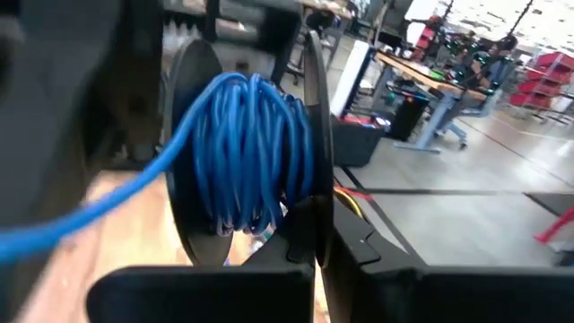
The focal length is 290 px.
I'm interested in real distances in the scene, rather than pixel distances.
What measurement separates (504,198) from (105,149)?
339.5cm

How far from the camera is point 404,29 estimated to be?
11.513ft

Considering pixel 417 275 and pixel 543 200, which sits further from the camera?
pixel 543 200

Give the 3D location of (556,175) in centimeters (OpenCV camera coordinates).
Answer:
(347.7, 22.2, 364.0)

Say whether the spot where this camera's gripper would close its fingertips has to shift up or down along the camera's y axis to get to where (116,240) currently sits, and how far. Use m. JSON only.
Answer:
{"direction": "down", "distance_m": 0.092}

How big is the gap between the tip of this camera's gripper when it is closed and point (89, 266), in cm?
35.6

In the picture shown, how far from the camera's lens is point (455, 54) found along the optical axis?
3.19 meters

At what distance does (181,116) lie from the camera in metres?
0.09

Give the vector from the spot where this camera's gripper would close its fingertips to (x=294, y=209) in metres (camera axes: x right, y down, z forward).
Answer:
(-0.008, -0.003, -0.023)

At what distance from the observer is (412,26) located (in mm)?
3518

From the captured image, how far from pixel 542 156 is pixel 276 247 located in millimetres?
5617

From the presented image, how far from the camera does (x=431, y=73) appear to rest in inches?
119.32

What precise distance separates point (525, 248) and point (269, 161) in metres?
2.74

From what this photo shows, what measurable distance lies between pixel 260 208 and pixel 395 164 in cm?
283.8

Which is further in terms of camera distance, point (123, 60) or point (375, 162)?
point (375, 162)

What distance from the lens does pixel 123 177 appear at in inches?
18.95

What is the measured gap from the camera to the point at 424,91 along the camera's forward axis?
312.7cm

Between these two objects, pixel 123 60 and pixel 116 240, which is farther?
pixel 116 240

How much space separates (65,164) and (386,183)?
8.136ft

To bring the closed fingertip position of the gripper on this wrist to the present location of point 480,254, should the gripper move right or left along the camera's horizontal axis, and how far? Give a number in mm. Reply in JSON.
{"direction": "right", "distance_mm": 1279}

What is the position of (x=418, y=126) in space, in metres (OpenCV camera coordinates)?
(1.567, -0.375, 3.401)

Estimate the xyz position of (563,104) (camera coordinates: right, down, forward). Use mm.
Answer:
(5118, -993, 5221)

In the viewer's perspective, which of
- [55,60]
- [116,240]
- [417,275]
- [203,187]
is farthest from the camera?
[116,240]

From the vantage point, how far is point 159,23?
3.69 inches

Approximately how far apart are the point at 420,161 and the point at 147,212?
117.82 inches

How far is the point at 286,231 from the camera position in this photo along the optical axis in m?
0.07

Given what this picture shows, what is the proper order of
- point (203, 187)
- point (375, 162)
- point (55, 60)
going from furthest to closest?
1. point (375, 162)
2. point (203, 187)
3. point (55, 60)
